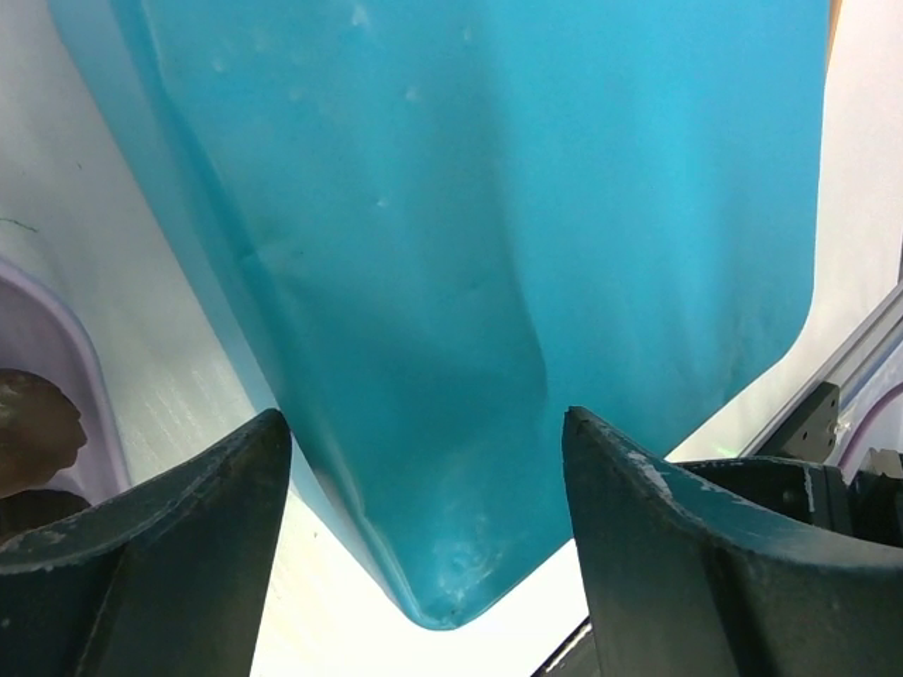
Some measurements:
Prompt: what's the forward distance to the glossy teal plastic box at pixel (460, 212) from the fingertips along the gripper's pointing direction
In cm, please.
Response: The glossy teal plastic box at pixel (460, 212): 1.8 cm.

